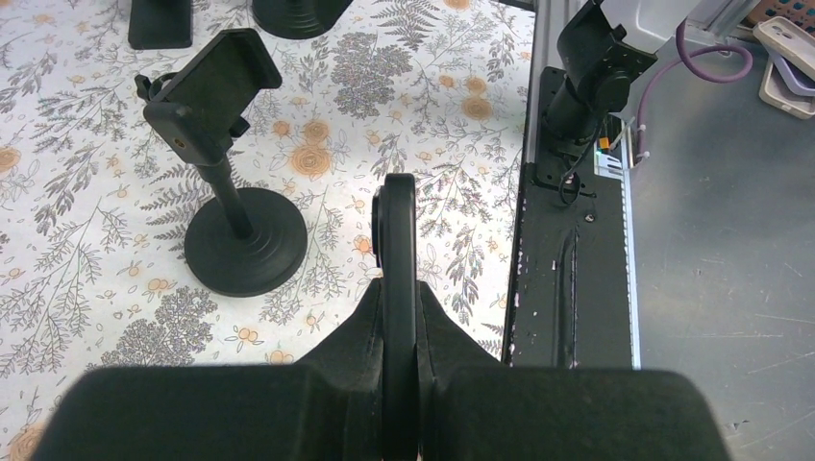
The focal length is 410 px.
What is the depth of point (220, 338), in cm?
36.0
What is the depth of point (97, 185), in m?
0.41
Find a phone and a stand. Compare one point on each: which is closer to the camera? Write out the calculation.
Phone: at (162, 18), depth ≈ 51.8 cm
Stand: at (247, 235), depth ≈ 37.8 cm
Depths: 37.8 < 51.8
Closer: stand
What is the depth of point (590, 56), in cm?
39.7
